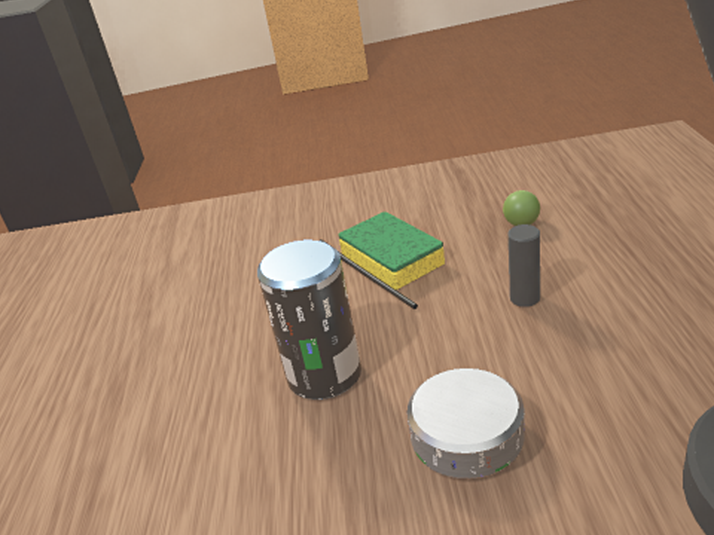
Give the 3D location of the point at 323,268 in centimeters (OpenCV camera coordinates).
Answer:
(-2.5, 0.1, 52.3)

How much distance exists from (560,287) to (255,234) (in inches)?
14.49

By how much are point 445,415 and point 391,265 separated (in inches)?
8.64

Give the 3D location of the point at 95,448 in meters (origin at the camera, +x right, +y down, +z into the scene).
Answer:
(-0.216, 0.149, 0.573)

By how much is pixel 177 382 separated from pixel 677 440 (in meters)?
0.415

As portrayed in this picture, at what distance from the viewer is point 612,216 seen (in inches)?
29.59

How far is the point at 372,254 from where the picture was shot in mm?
707

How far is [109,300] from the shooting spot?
0.760 metres

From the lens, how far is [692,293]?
0.623 metres

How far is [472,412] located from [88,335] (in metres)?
0.419

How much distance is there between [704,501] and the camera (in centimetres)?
41.6

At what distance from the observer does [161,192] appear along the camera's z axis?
8.399 ft

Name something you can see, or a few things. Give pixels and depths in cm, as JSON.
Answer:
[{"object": "can", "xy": [311, 318], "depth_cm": 52.9}, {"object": "sponge", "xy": [391, 248], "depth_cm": 71.1}, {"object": "cylinder", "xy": [524, 265], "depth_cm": 61.6}, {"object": "ball", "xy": [521, 208], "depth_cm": 73.5}]

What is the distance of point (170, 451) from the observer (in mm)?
557

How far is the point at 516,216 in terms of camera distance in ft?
2.423
